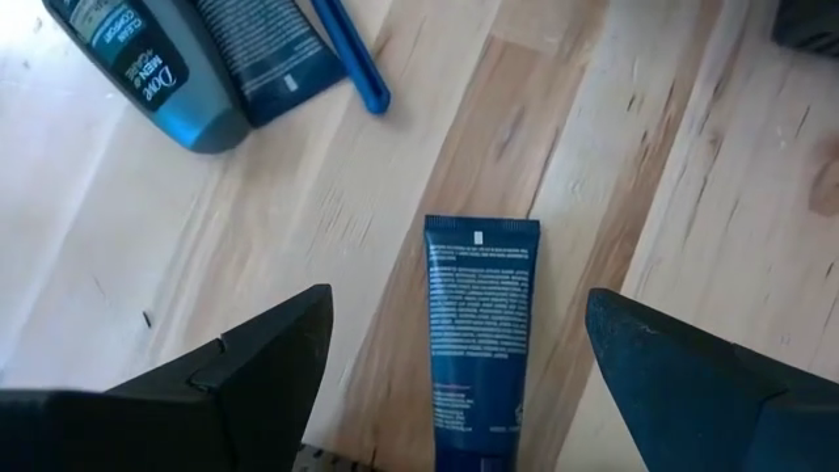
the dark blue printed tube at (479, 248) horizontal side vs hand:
right
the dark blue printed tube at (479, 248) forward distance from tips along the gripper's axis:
2 in
